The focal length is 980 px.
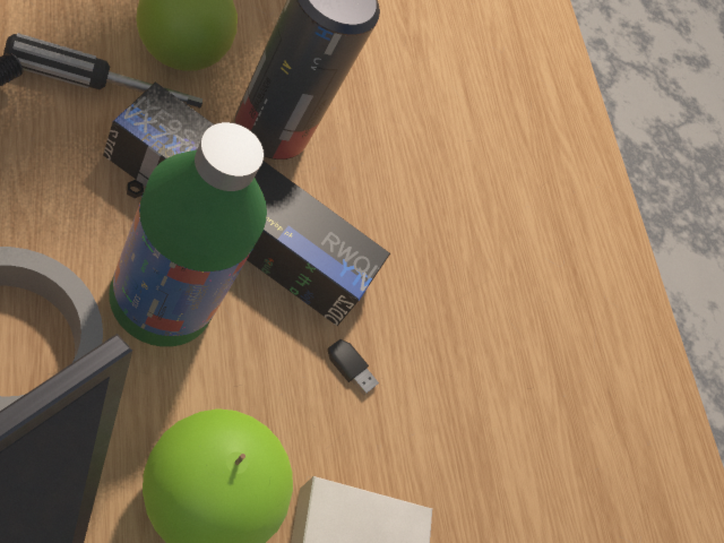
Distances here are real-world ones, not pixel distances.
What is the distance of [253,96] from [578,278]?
0.271 m

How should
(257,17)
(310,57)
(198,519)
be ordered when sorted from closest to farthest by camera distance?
(198,519) → (310,57) → (257,17)

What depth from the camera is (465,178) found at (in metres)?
0.720

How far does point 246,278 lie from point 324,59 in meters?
0.142

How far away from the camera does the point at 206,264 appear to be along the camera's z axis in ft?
1.587

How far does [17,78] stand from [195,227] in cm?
22.4

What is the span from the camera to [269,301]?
60.5 cm

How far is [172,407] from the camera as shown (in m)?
0.547

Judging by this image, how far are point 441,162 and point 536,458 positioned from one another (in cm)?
22.6

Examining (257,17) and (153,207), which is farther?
(257,17)

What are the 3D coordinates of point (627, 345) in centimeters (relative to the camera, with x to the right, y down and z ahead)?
(18.8, 5.3, 70.1)

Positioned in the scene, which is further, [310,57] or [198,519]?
[310,57]

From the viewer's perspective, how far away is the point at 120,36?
0.661 metres

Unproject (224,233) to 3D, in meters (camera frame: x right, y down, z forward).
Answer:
(-0.067, -0.018, 0.474)

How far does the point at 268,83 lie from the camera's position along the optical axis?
0.605 m

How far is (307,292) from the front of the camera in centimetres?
60.5

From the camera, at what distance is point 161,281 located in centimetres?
50.3
